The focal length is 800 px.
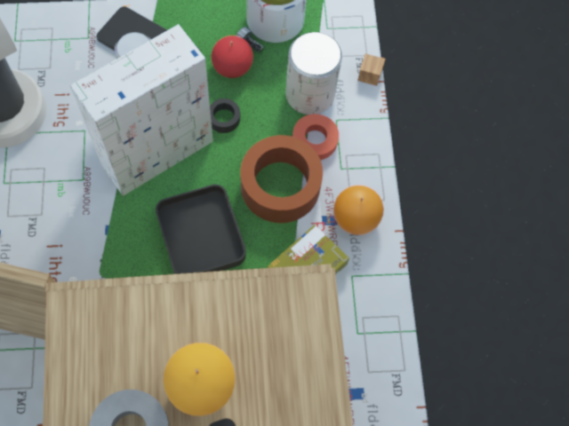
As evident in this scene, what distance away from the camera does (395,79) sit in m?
2.02

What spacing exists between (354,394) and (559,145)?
1163 millimetres

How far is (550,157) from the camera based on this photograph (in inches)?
76.68

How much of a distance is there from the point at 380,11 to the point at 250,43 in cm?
97.4

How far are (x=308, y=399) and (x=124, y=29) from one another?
2.364ft

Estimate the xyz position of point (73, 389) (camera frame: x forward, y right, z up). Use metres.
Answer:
(0.725, -0.195, -0.163)

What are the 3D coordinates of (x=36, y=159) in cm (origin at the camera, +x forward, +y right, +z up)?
(114.1, -36.1, 7.8)

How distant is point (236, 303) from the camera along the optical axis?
30.04 inches

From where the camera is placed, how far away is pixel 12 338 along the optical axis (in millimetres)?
1041

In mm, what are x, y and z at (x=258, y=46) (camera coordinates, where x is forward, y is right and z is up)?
(1204, -40, 252)

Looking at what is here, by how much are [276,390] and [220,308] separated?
0.310ft

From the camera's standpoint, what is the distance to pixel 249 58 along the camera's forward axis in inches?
46.01

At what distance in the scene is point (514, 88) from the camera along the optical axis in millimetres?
2018

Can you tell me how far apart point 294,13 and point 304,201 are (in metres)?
0.29

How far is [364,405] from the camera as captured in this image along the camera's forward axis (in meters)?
1.03

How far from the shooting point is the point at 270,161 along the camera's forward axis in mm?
1144

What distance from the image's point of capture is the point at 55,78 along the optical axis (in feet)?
3.92
